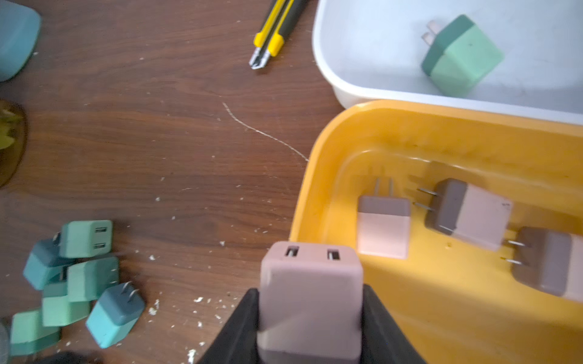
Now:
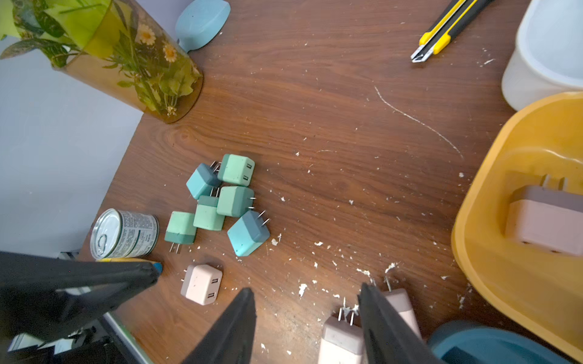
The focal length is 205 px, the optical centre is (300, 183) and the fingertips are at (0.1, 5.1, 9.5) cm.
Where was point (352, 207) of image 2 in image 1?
[225, 248]
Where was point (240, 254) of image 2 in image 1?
[108, 345]
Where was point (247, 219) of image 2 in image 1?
[103, 302]
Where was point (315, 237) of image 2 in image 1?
[193, 293]
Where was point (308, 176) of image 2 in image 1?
[174, 223]
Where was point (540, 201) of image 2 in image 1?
[369, 211]
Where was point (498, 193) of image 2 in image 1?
[352, 201]
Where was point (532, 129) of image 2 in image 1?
[352, 138]
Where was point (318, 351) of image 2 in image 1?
out of view
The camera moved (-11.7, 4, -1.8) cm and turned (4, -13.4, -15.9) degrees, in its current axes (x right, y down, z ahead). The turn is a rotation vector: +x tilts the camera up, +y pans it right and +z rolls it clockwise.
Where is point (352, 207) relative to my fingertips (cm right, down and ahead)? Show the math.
Same point in image 1: (225, 248)
Lens distortion: small
Without the rotation = (225, 248) rotated by (-4, 13.4, 15.9) degrees = (259, 243)
Shift in x = 259 - 352 = -93 px
Pixels from centre = 259 - 300 = -41 px
Depth = (focal length × move right - pixels from centre × move ahead) / shift = (205 × (-11.7) - (-41) × (-1.8)) / (-93) = (-2398.5 - 73.8) / (-93) = -2472.3 / (-93) = 26.6 cm
Right of the camera ≈ 6.8 cm
Down from the camera ≈ 2.9 cm
Offset = (right, down, depth) - fingertips = (6.8, 2.9, 26.6) - (0.1, 5.1, 9.5) = (6.7, -2.2, 17.1) cm
Between the fingers? no
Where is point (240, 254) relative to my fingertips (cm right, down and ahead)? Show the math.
Same point in image 1: (108, 345)
Lens distortion: small
Without the rotation = (108, 345) rotated by (-4, 13.4, 15.9) degrees = (146, 291)
Shift in x = 146 - 240 = -94 px
Pixels from centre = 146 - 300 = -154 px
Depth = (focal length × move right - pixels from centre × move ahead) / shift = (205 × (-11.7) - (-154) × (-1.8)) / (-94) = (-2398.5 - 277.2) / (-94) = -2675.7 / (-94) = 28.5 cm
Right of the camera ≈ -8.3 cm
Down from the camera ≈ 9.3 cm
Offset = (right, down, depth) - fingertips = (-8.3, 9.3, 28.5) - (0.1, 5.1, 9.5) = (-8.4, 4.2, 19.0) cm
Between the fingers? no
